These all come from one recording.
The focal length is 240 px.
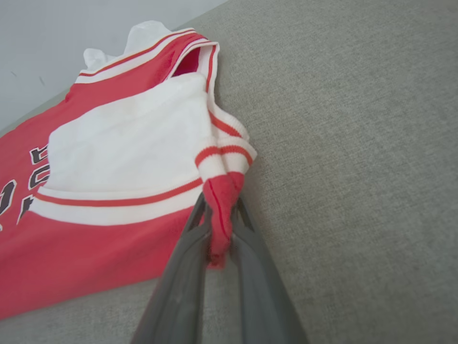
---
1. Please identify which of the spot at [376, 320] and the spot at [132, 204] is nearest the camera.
the spot at [376, 320]
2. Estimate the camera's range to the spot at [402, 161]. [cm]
9.7 cm
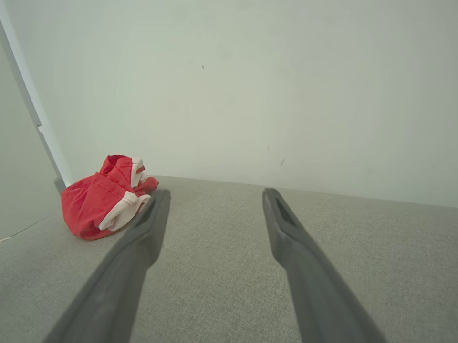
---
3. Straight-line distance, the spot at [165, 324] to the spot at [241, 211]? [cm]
18.5 cm
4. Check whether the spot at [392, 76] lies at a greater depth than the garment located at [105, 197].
yes
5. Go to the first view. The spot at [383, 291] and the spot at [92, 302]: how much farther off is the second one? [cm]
3.9 cm
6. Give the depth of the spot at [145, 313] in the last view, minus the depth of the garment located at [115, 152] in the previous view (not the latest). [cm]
4.9 cm
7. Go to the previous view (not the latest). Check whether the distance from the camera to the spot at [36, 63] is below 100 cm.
yes
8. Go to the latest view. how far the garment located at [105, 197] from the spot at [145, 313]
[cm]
19.9 cm
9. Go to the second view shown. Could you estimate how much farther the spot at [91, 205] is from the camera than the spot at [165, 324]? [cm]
14.6 cm
